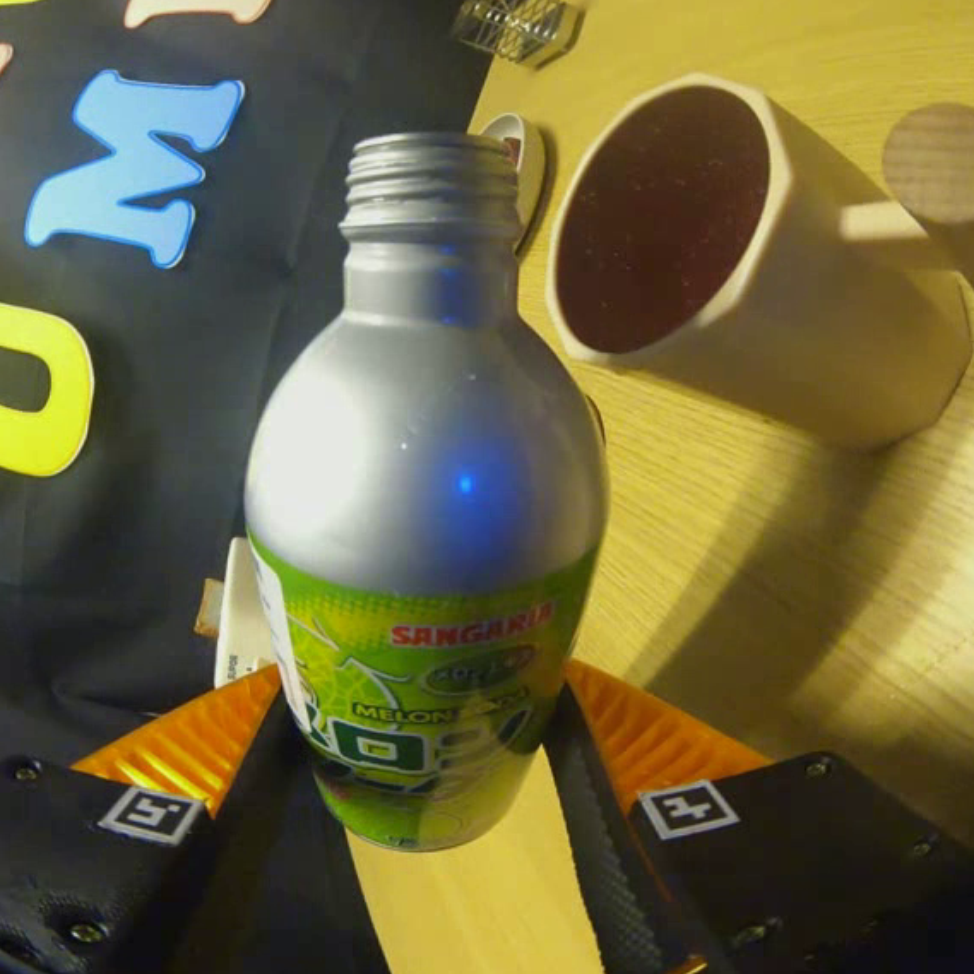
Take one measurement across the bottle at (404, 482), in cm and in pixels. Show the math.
Actual span: about 5.9 cm
Edge pixels: (254, 443), (601, 535)
Span in the image = sqrt((601 - 254)^2 + (535 - 443)^2) = 359 px
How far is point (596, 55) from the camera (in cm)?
34.5
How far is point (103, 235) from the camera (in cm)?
66.4
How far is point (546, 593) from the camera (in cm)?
8.5
